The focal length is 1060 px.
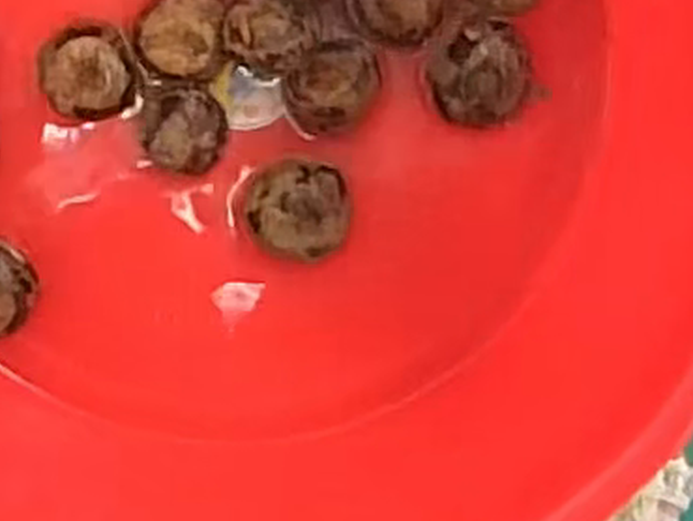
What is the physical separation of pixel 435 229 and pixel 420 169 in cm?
2.9

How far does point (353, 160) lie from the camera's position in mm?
504

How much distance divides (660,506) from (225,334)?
0.212 metres

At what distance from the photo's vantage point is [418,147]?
49.6 centimetres

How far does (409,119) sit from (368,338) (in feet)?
0.343

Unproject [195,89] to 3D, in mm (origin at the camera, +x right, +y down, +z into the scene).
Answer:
(-64, -72, 439)

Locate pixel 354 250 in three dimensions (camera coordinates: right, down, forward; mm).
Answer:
(4, -5, 505)

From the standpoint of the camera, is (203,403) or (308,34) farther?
(203,403)

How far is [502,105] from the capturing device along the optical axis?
0.449 metres

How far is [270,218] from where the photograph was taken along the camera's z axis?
0.452 meters

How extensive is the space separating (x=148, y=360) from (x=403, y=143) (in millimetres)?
156

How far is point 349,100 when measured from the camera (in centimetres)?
44.2

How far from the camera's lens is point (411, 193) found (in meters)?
0.499

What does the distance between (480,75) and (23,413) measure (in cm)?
24.5

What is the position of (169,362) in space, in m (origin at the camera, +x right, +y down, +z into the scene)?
(-0.083, 0.047, 0.499)

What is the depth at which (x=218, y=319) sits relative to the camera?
1.650ft

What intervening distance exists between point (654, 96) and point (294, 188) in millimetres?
151

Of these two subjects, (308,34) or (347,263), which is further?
(347,263)

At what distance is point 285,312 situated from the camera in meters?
0.507

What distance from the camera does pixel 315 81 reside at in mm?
441
